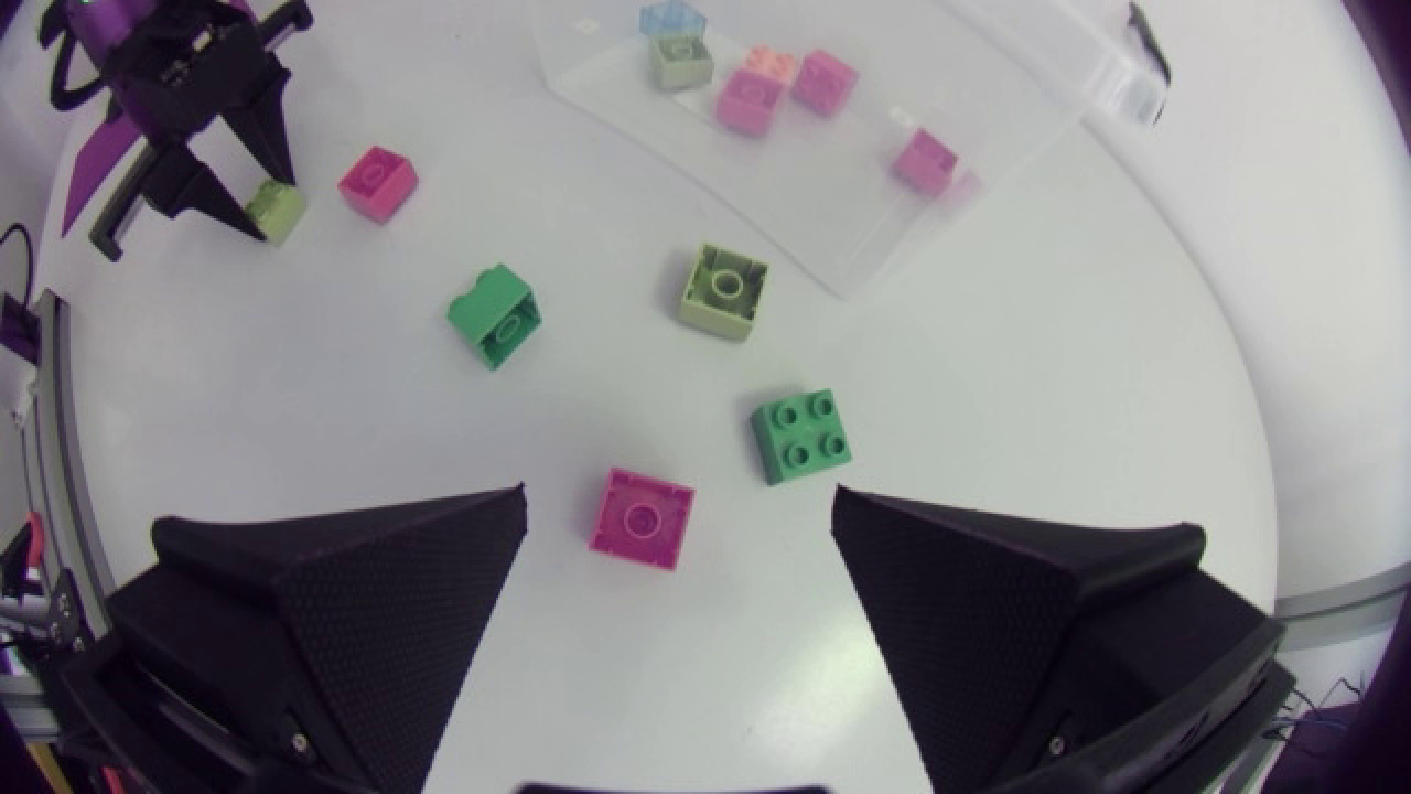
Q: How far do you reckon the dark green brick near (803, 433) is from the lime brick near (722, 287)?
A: 71 millimetres
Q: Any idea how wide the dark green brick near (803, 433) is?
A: 34 millimetres
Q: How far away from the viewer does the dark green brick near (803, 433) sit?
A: 193 millimetres
